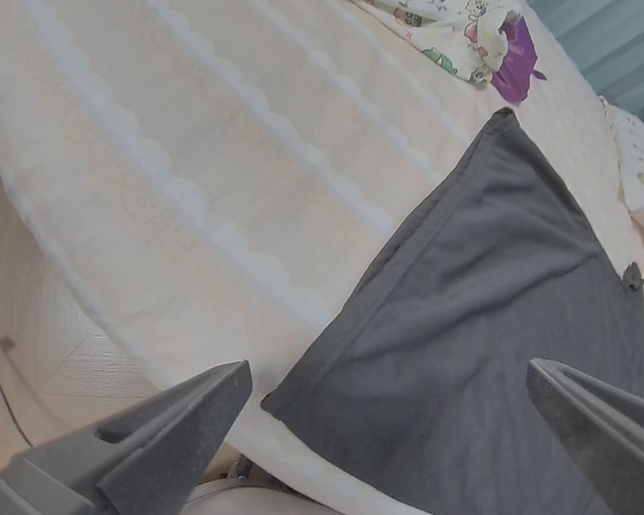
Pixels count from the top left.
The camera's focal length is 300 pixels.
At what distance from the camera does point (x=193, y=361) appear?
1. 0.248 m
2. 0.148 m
2.
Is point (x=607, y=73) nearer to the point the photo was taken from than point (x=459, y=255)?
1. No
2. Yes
1.
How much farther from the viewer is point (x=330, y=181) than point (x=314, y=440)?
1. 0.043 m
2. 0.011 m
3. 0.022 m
1.
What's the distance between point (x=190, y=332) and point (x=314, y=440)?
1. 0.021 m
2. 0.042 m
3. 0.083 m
3.
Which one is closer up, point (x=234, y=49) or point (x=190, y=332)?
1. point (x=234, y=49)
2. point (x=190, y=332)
2.
